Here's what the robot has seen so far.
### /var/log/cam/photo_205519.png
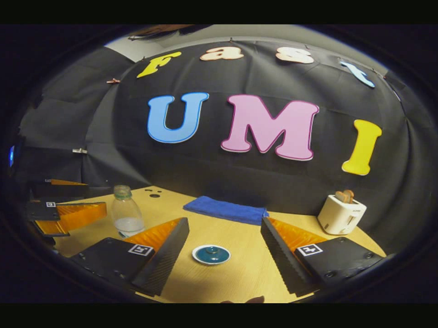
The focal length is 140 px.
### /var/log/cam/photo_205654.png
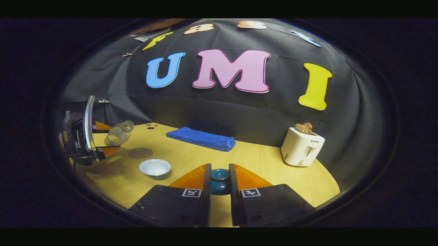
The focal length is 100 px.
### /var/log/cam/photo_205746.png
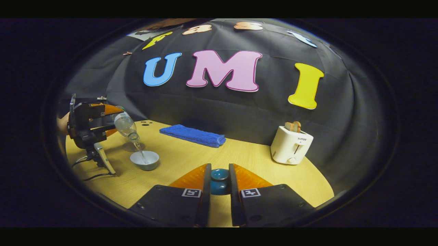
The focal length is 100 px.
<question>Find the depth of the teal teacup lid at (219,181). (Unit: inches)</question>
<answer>4.3 inches or so.</answer>
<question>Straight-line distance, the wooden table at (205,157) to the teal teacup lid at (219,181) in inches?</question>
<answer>About 9.6 inches apart.</answer>
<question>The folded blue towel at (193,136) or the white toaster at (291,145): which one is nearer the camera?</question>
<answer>The white toaster, by the look of it.</answer>
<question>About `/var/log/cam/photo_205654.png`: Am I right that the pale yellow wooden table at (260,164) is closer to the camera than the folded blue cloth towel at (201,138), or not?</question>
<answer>Yes.</answer>
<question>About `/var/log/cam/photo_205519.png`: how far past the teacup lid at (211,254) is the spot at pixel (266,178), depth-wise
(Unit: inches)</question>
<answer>My estimate is 11.0 inches.</answer>
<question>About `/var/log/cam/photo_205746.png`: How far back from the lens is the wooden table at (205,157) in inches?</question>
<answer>The depth is 13.6 inches.</answer>
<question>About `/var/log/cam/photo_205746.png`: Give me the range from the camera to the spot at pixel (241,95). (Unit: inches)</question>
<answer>I'd estimate 18.0 inches.</answer>
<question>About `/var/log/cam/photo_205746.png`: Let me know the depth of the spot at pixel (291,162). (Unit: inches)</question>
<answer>12.6 inches, roughly.</answer>
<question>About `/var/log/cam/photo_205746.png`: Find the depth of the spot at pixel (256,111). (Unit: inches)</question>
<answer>Close to 18.6 inches.</answer>
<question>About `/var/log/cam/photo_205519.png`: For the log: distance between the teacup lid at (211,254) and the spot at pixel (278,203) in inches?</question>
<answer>~16.0 inches</answer>
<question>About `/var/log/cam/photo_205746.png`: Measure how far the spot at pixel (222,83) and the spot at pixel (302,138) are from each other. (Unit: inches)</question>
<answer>Just about 17.6 inches.</answer>
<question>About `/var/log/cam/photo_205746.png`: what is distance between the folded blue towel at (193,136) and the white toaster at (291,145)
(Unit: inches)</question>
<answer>Somewhere around 16.9 inches.</answer>
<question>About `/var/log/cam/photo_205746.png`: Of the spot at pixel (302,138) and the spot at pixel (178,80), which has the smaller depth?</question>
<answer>The spot at pixel (302,138).</answer>
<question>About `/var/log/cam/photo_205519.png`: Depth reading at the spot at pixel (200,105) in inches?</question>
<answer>Roughly 21.4 inches.</answer>
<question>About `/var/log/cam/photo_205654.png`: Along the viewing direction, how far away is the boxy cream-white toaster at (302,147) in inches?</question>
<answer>It's 10.9 inches away.</answer>
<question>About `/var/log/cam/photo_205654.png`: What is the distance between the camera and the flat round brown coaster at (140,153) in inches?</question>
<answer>Close to 11.5 inches.</answer>
